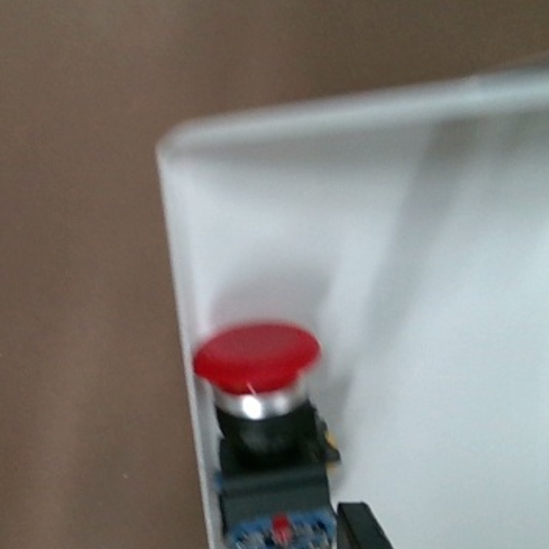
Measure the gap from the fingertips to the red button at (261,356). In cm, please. Around 5.3 centimetres
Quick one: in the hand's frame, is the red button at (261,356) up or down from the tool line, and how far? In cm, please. Up by 4.0 centimetres
